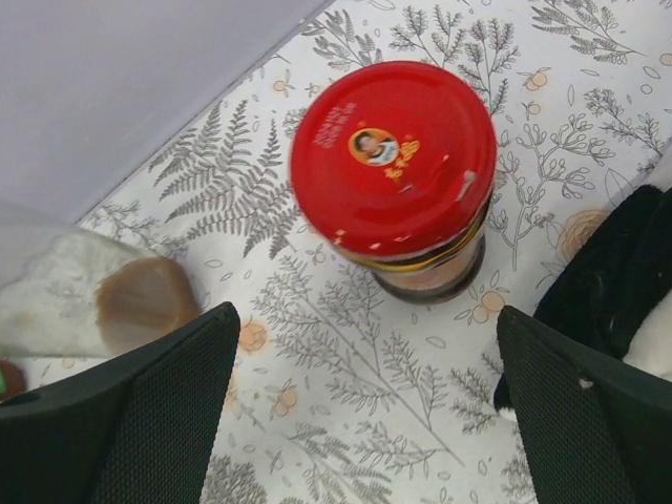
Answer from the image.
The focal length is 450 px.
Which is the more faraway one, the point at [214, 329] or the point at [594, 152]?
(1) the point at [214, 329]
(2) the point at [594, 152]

2

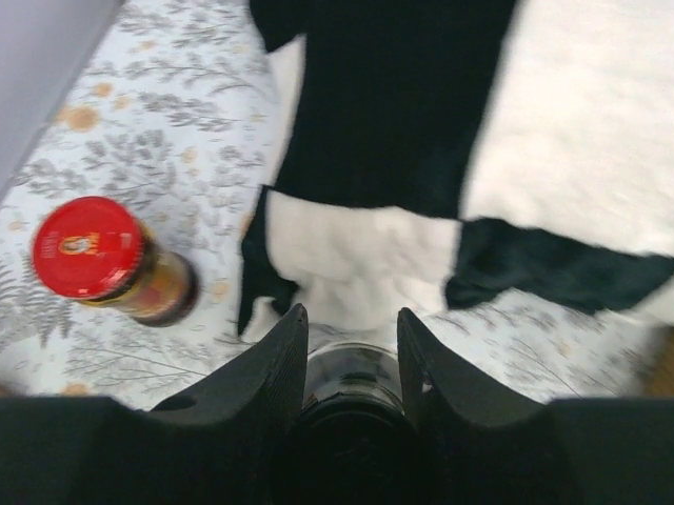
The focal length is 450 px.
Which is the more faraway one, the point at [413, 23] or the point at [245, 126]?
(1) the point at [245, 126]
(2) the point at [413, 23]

1

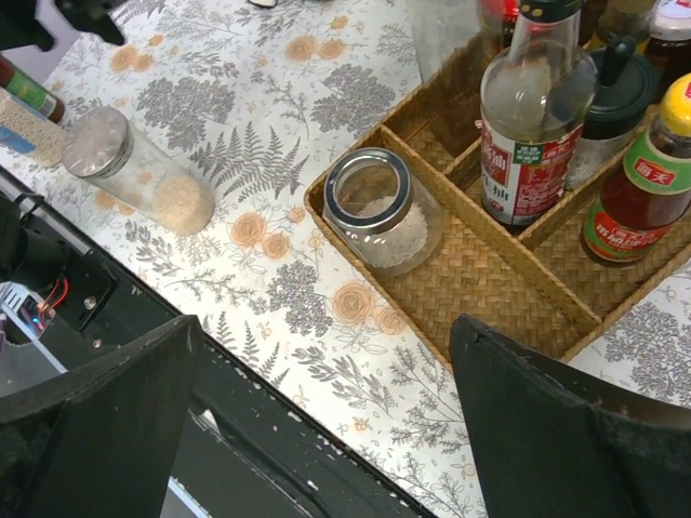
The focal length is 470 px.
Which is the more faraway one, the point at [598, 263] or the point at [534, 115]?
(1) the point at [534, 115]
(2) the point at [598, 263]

2

